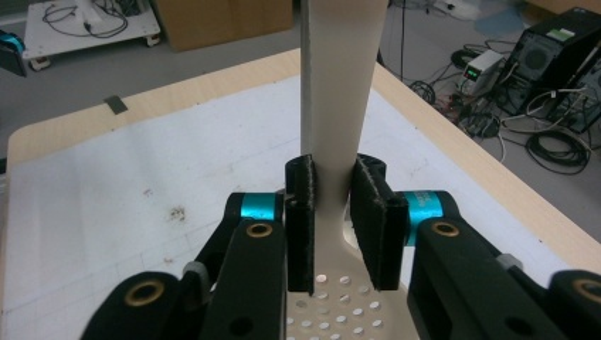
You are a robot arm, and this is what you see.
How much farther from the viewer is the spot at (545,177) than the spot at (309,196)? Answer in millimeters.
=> 1140
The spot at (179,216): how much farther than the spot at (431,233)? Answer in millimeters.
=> 279
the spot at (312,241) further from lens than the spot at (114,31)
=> no
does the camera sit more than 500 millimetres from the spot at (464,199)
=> no
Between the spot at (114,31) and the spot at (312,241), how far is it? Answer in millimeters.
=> 2075
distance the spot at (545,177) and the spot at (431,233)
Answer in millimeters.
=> 1497
